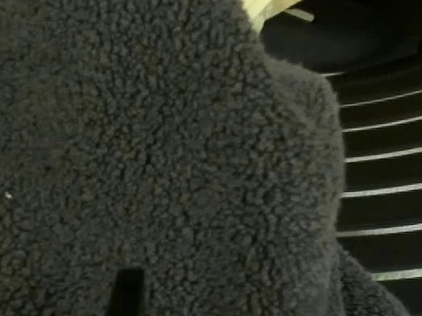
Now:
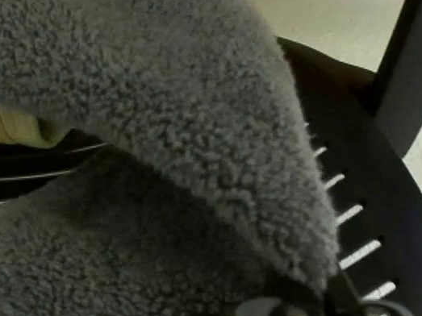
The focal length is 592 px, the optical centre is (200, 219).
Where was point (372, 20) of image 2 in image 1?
out of view
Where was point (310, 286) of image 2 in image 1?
on the gripper
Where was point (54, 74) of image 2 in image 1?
out of view
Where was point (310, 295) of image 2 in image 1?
on the gripper
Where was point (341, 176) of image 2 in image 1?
out of view
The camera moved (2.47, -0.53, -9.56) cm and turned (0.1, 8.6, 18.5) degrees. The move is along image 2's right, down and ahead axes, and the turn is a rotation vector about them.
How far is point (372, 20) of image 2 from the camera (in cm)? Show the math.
Match in image 1: out of view, so can't triangulate
Depth by eye ≈ 83.8 cm
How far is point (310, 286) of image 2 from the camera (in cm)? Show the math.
Match in image 1: it moves with the camera, so can't triangulate
Depth by eye ≈ 14.5 cm
